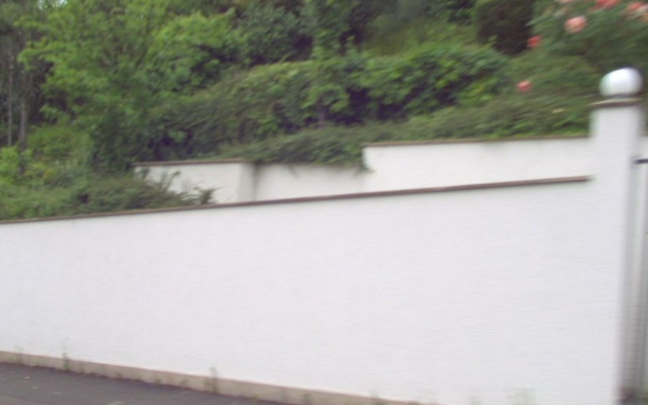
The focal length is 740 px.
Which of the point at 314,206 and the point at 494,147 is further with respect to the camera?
the point at 494,147

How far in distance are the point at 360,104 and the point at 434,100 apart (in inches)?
48.3

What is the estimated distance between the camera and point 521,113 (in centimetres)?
908

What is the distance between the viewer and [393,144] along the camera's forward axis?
32.1 feet

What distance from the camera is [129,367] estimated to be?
9.76m

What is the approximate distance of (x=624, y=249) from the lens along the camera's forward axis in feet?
21.7

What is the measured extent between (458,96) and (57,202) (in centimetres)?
610

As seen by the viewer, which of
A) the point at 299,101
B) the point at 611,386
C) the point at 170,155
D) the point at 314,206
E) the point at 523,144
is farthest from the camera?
the point at 170,155

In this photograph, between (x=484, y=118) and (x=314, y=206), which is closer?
(x=314, y=206)

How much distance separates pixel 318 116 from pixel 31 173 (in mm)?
5645

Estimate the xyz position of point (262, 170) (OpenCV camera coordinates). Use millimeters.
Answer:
(-926, -465, 10993)

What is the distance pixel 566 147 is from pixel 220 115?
5727 millimetres

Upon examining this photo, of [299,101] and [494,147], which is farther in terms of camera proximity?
[299,101]

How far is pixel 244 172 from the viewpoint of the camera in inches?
427

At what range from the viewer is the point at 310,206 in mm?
8369

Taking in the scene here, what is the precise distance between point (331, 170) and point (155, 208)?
2.45 meters

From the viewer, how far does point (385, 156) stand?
9.85 meters

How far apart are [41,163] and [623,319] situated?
10.7 m

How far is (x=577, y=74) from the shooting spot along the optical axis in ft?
31.0

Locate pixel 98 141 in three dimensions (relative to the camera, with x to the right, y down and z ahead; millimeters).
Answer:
(-4359, -1146, 14062)

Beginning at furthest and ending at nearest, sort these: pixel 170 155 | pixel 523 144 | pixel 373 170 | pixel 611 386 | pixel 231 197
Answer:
pixel 170 155 > pixel 231 197 > pixel 373 170 > pixel 523 144 > pixel 611 386

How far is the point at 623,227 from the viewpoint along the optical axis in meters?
6.61

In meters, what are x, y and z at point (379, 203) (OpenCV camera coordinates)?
(0.56, 0.02, 7.89)
